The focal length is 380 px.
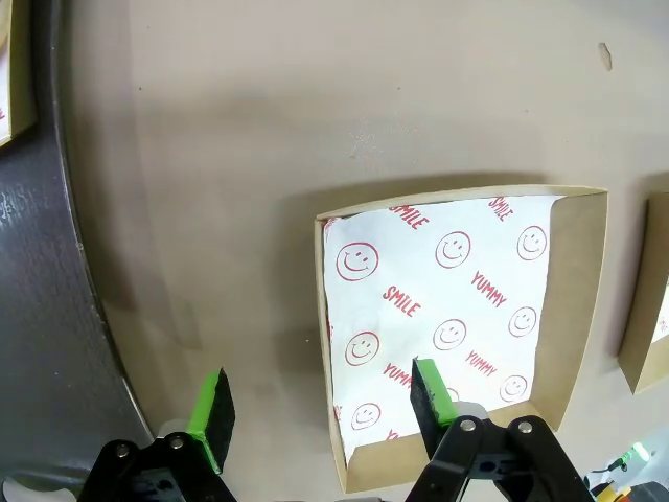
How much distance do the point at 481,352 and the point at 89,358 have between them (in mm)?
199

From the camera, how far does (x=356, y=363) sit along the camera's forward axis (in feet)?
0.564

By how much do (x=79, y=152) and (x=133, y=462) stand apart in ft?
0.413

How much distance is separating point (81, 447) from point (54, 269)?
11.6 cm

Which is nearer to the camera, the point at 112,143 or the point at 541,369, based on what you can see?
the point at 112,143

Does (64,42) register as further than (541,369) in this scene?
No

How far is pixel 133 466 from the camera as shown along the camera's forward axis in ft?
0.261

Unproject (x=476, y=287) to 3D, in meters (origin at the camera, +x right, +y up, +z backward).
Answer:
(0.070, -0.013, -0.170)

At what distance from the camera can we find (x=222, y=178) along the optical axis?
148mm

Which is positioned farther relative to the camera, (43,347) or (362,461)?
(362,461)

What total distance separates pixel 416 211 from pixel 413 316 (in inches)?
2.02

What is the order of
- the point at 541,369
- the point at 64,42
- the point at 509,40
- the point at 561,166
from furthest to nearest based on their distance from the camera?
the point at 541,369
the point at 561,166
the point at 509,40
the point at 64,42

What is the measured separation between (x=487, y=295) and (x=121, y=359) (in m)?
0.182

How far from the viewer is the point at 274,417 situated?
18.7 cm

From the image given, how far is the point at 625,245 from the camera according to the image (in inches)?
7.50

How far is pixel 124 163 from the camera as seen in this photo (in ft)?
0.458

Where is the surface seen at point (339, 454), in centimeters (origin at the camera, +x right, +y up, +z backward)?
(0.6, -9.5, -16.8)

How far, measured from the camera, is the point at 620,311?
0.206 meters

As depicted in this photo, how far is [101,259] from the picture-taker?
150 mm

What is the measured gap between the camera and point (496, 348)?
0.186 metres

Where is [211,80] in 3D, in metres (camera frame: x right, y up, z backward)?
(-0.046, 0.071, -0.135)

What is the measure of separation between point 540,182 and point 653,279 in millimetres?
112

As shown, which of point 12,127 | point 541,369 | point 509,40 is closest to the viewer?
point 12,127
